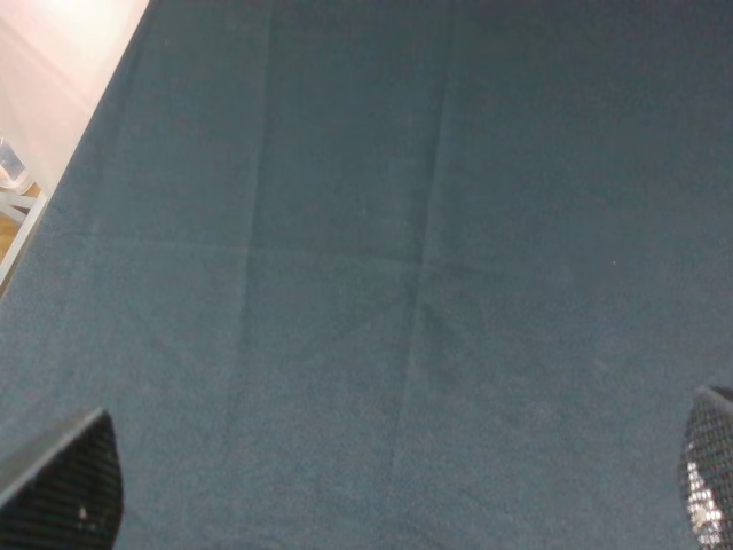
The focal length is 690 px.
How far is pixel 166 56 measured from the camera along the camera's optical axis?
0.480 meters

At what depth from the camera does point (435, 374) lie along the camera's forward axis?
36.5cm

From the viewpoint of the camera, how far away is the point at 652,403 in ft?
1.173

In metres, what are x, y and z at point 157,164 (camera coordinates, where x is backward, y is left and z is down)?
(-0.434, 0.129, -0.066)

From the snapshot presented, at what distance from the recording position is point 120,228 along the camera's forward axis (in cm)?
41.0

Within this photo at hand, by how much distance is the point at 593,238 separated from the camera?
0.408 m

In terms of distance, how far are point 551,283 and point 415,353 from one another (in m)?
0.089

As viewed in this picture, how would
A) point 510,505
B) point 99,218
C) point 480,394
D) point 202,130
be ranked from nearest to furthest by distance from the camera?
point 510,505
point 480,394
point 99,218
point 202,130

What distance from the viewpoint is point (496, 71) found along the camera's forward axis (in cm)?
47.6

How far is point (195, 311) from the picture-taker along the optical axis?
38.3cm

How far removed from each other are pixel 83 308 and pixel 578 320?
0.889 ft

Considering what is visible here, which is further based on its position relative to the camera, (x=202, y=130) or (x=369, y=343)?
(x=202, y=130)

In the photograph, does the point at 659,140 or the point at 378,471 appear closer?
the point at 378,471

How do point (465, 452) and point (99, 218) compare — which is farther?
point (99, 218)

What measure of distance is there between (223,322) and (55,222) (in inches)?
4.85

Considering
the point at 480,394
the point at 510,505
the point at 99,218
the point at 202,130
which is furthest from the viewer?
the point at 202,130

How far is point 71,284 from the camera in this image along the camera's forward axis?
0.391 metres

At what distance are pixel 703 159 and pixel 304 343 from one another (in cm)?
27.4

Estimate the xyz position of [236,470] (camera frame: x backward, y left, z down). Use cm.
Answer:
(-34.0, 6.2, 9.7)

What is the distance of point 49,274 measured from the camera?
0.395m

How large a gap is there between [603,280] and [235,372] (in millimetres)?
209

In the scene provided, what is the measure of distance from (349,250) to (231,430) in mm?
121

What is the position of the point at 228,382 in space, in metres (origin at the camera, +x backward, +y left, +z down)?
(-0.362, 0.071, 0.058)
